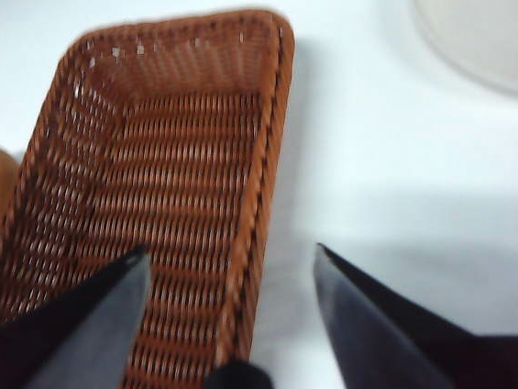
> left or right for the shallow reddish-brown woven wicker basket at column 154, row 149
Left.
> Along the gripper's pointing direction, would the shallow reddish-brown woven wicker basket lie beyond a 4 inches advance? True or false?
True.
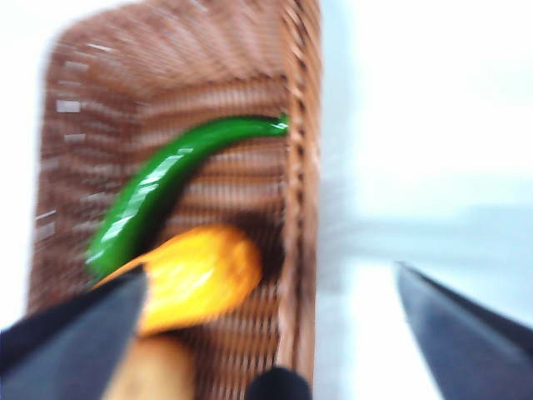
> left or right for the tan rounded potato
Left.
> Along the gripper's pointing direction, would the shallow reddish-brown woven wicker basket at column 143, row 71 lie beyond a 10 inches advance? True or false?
False.
